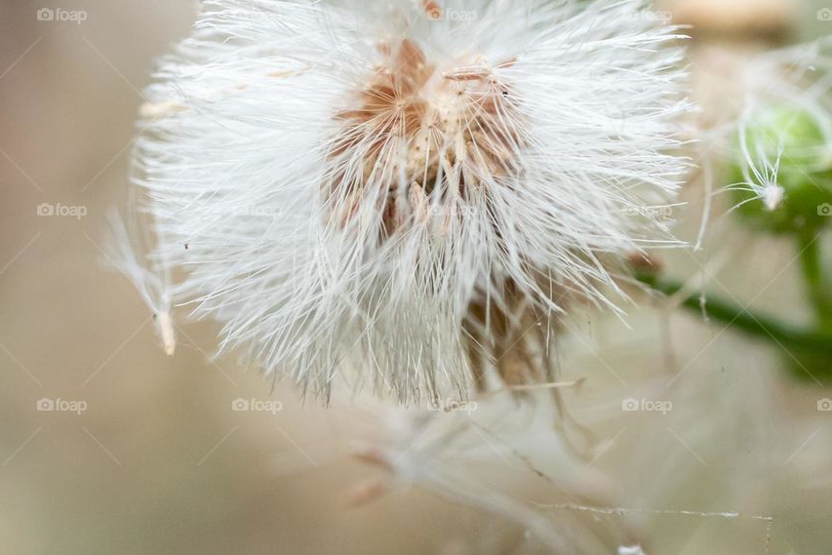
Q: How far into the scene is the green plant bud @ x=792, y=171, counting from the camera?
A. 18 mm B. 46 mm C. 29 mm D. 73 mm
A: C
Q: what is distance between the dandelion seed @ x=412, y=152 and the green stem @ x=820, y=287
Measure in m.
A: 0.011 m.
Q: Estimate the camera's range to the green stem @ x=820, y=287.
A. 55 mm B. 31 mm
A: B
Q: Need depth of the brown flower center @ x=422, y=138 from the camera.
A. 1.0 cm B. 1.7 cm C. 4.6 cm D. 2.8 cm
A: D
